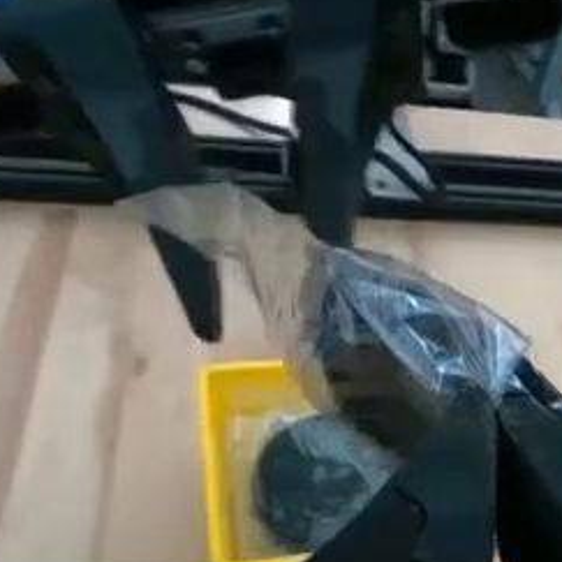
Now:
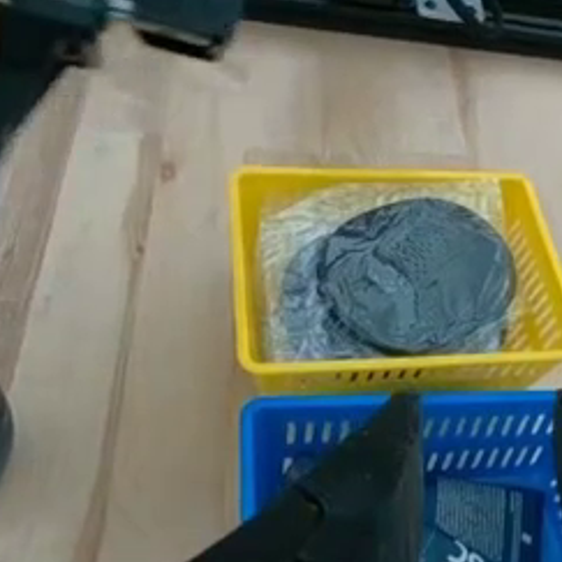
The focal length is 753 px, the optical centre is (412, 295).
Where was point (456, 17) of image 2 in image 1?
[407, 194]
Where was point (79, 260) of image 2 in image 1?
[52, 463]
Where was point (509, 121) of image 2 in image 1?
[463, 287]
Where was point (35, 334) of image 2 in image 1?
[8, 545]
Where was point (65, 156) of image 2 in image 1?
[39, 357]
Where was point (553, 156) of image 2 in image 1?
[507, 318]
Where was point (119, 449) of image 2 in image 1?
out of view
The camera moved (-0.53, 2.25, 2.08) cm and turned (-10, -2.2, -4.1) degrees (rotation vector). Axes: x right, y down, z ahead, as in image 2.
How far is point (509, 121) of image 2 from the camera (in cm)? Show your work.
Match in image 1: (463, 287)
Lens distortion: small
Without the rotation = (463, 287) rotated by (10, 2.2, 4.1) degrees = (499, 159)
Disparity in y = 159 - 121 = 38 px
Pixels from centre = 159 - 295 = -136 px
Depth = (focal length · move down - pixels from centre · move ahead) / disparity = (753 · 2.25 - (-136) · 2.08) / 38 = (1694.25 - (-282.88)) / 38 = 1977.13 / 38 = 52.0 cm
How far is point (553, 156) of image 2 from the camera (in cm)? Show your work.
Match in image 1: (507, 318)
Lens distortion: small
Without the rotation = (507, 318) rotated by (10, 2.2, 4.1) degrees = (540, 194)
Disparity in y = 194 - 156 = 38 px
Pixels from centre = 194 - 295 = -101 px
Depth = (focal length · move down - pixels from centre · move ahead) / disparity = (753 · 2.25 - (-101) · 2.08) / 38 = (1694.25 - (-210.08)) / 38 = 1904.33 / 38 = 50.1 cm
